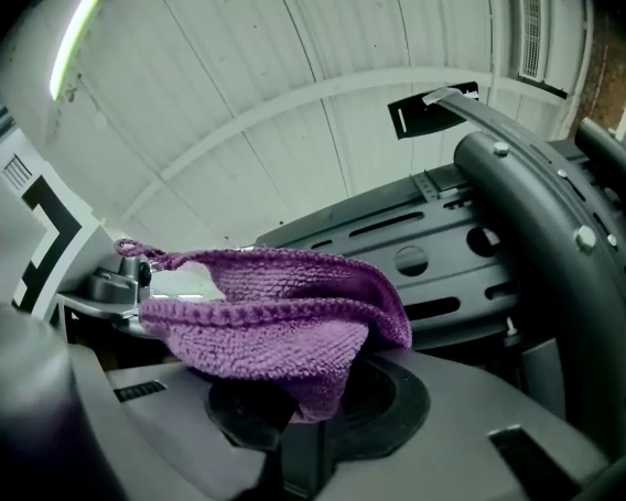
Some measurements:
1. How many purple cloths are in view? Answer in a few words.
One purple cloth
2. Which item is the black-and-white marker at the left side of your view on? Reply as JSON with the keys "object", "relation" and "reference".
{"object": "black-and-white marker", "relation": "on", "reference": "white panel"}
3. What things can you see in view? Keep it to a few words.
Purple cloth, grey slotted panel, dark tube, light strip, pale ceiling
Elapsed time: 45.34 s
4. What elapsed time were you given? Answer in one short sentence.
The elapsed time is 45.34 s.
5. Pixel (294, 213) vs pixel (381, 259): how much deeper into the scene is the first? Reply in plain English.
It's 1.922 meters farther away.
6. Estimate how far from the lens the cloth at (272, 323) is. Reply in plain English.
I'd estimate 0.062 meters.
7. How far is it from pixel (381, 259) over to the cloth at (272, 323)? Reply in plain English.
That's roughly 0.118 meters.
8. Give the depth of pixel (175, 177) relative to the camera. Reply in plain English.
Maybe 1.529 meters.
